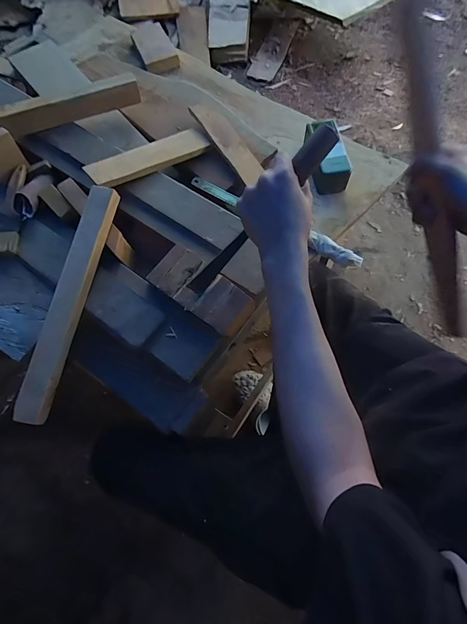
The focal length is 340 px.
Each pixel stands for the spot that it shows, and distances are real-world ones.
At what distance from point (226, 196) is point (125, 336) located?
12.23 inches

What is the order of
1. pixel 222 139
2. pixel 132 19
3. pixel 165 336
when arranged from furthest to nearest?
pixel 132 19, pixel 222 139, pixel 165 336

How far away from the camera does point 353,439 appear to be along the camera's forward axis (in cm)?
33.3

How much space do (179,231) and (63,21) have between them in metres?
1.60

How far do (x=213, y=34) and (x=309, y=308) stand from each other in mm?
1889

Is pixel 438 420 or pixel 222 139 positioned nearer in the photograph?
pixel 438 420

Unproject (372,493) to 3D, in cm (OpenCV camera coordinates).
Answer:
(11.4, 14.9, 28.2)

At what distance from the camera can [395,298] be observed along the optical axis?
126.1 cm

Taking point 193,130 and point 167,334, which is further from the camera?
point 193,130

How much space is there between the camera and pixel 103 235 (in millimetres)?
510

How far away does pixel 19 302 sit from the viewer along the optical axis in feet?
1.69

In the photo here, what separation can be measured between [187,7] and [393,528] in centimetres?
227.7

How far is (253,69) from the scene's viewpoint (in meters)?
1.78

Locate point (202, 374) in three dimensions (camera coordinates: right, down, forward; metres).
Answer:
(-0.046, 0.094, 0.512)

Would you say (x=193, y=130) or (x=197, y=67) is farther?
(x=197, y=67)

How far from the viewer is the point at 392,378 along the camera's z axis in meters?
0.48

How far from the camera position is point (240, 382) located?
1.08m

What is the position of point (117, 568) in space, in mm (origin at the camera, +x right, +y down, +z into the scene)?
(-317, 703, 940)

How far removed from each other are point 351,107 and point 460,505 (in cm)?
186.3

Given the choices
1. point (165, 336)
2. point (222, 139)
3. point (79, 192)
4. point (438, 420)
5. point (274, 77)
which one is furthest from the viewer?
point (274, 77)

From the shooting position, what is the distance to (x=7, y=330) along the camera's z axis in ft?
1.64

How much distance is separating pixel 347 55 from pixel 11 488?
247.3cm

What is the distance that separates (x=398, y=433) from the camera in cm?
41.2
